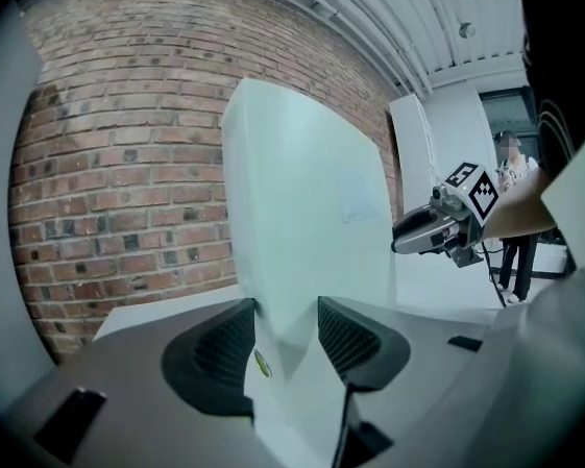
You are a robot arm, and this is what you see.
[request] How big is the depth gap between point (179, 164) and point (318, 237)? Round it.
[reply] Estimated 25 cm.
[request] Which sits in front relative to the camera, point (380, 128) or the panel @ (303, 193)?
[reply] The panel @ (303, 193).
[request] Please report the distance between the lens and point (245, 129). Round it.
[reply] Somewhere near 9 cm.
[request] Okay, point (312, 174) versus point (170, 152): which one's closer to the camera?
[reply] Point (312, 174) is nearer the lens.
